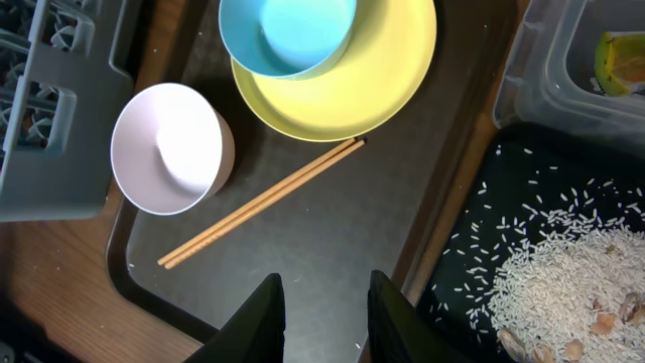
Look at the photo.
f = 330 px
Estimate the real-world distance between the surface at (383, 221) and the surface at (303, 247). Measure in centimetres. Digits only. 7.9
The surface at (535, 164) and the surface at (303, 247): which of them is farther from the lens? surface at (303, 247)
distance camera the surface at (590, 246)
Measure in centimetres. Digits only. 25.1
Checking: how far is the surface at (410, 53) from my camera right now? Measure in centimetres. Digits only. 28.0
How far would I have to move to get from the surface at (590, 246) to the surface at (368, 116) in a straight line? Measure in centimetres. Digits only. 20.2
